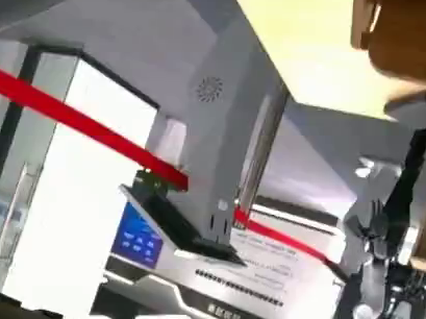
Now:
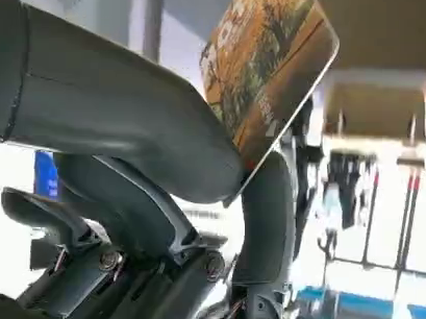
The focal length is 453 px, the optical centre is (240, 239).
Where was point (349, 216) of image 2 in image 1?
out of view
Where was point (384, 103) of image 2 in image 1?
out of view
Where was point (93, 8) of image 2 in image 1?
[228, 106]
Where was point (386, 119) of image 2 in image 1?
out of view
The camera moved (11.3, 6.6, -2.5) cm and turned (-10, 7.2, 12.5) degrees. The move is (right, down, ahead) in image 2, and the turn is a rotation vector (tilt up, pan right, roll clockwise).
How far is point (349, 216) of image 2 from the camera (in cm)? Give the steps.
Same point in image 1: out of view, so can't triangulate
Depth ≈ 434.5 cm
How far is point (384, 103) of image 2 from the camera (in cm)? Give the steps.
Same point in image 1: out of view, so can't triangulate
Depth ≈ 259.3 cm
